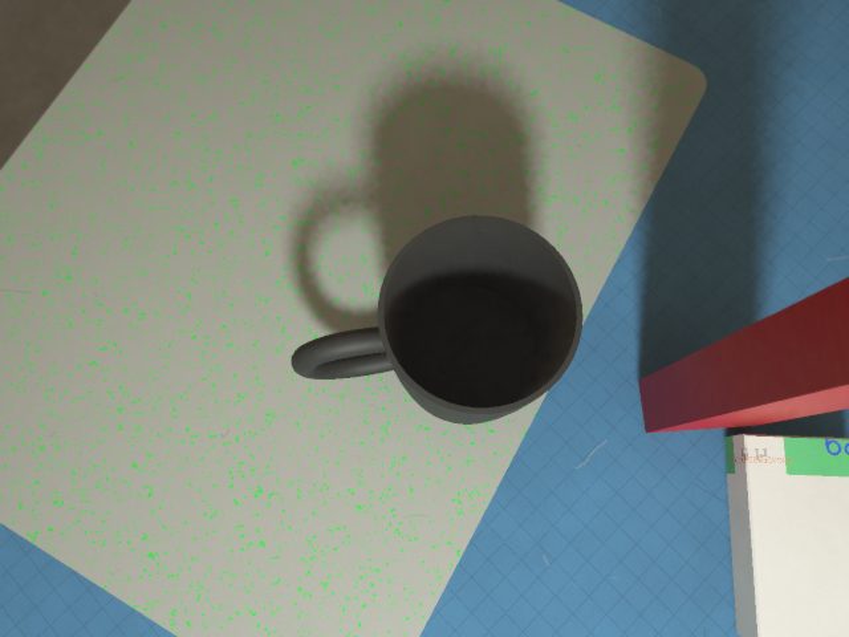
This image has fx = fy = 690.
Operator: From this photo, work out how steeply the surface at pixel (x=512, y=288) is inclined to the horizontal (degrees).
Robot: about 87°
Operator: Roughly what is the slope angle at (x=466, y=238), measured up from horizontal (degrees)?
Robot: about 89°
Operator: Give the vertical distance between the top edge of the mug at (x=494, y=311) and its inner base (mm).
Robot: about 75 millimetres
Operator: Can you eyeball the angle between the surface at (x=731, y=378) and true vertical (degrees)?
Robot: about 0°
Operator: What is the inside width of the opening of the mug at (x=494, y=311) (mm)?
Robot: about 70 millimetres
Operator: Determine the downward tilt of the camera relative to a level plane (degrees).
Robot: about 76°
